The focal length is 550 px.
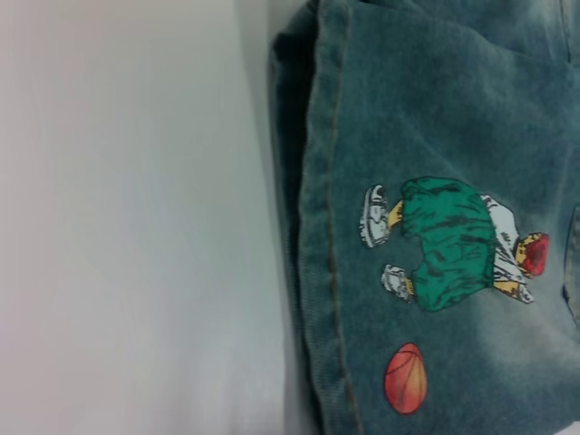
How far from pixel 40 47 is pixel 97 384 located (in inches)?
3.25

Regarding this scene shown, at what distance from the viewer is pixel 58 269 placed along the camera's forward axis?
13.1 cm

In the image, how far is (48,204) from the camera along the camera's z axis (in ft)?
0.430

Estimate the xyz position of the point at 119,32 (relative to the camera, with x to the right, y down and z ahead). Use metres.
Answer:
(-0.044, -0.050, 0.149)

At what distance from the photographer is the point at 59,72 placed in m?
0.136

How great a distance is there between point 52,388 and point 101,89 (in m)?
0.074

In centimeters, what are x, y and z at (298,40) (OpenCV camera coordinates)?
(0.5, -6.3, 19.3)

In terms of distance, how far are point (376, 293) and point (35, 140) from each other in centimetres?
13.0

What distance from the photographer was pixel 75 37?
14.0 centimetres

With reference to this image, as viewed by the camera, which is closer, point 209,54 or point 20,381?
point 20,381

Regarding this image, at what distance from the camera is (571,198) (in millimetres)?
349

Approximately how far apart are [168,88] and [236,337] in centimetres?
7.6

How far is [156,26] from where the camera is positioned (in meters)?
0.157

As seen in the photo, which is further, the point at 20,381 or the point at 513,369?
the point at 513,369

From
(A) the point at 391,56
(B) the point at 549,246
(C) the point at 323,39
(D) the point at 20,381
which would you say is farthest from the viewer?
(B) the point at 549,246

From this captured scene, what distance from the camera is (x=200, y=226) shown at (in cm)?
16.1

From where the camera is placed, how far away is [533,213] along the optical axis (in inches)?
11.90

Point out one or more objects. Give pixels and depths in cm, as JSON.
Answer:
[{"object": "hem", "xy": [322, 227], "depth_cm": 19.2}]
